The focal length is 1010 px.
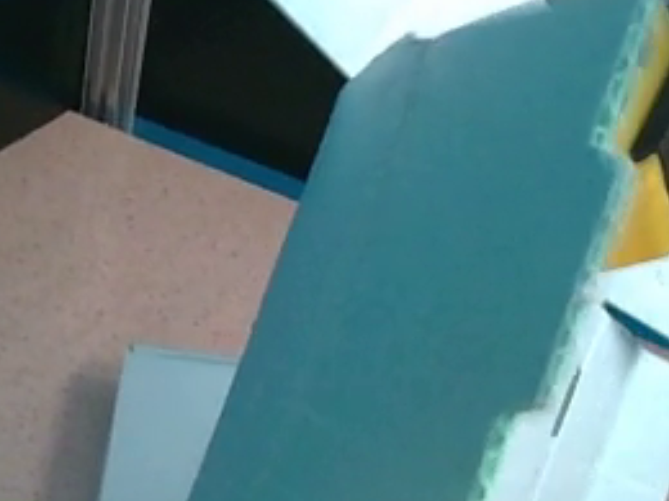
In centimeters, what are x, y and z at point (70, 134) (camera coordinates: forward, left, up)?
(88.3, 23.4, 10.2)

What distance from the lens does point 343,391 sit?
9.7cm

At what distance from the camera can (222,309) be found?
28.37 inches

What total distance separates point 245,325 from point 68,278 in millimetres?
131

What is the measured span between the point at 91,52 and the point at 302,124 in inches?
8.02

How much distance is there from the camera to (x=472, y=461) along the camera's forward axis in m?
0.076

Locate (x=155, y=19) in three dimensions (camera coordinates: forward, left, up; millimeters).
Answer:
(910, 163, 209)

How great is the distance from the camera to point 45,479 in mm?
550

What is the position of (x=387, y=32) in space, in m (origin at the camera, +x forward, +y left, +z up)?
(0.152, -0.008, 0.033)

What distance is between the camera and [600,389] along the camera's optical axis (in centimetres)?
29.8

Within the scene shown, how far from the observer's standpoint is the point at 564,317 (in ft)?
0.246

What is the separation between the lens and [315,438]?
0.098 meters

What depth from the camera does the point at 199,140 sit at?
94.9cm

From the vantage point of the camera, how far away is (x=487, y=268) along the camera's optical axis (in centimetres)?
8.6

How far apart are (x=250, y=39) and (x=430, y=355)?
32.61 inches

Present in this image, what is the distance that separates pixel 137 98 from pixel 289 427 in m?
0.885
